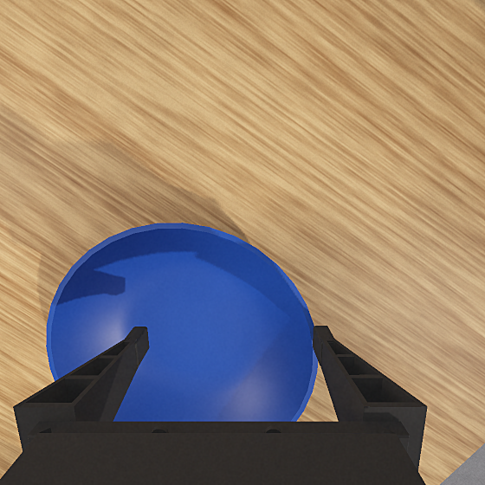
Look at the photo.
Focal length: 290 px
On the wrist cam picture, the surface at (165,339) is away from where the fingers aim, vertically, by 2.6 cm down.
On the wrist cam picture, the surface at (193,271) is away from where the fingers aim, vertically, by 2.4 cm up.
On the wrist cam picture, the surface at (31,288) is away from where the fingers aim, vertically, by 0.8 cm up.
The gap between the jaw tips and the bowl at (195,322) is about 5.1 cm.
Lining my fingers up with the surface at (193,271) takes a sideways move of 2.7 cm to the left.
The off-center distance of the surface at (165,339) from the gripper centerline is 4.8 cm to the left.
